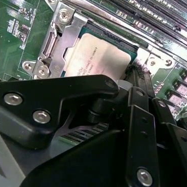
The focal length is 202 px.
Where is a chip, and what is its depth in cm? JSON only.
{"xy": [99, 58], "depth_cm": 14.7}
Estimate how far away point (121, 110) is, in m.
0.11
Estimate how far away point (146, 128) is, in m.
0.09
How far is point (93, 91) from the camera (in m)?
0.10
